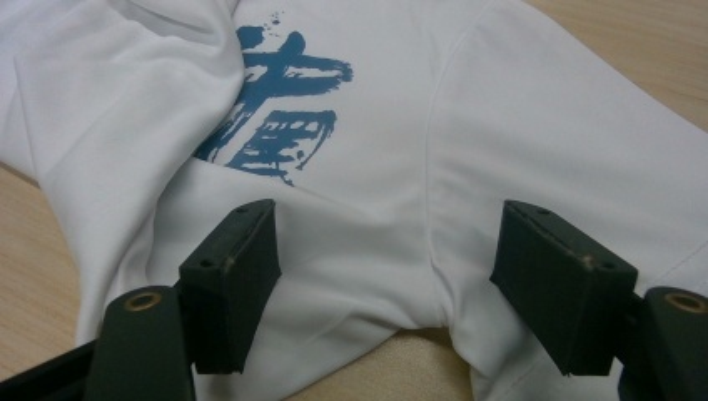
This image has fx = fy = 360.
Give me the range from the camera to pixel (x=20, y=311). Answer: about 10.8 cm
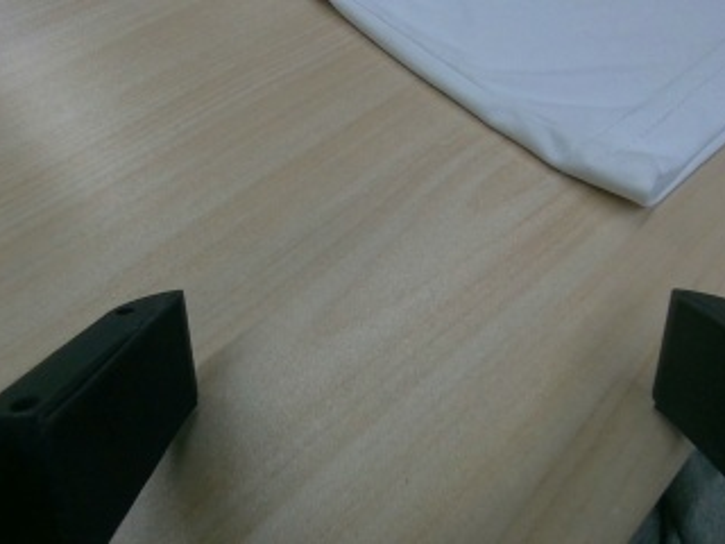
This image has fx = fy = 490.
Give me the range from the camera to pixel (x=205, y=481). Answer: about 9.2 cm
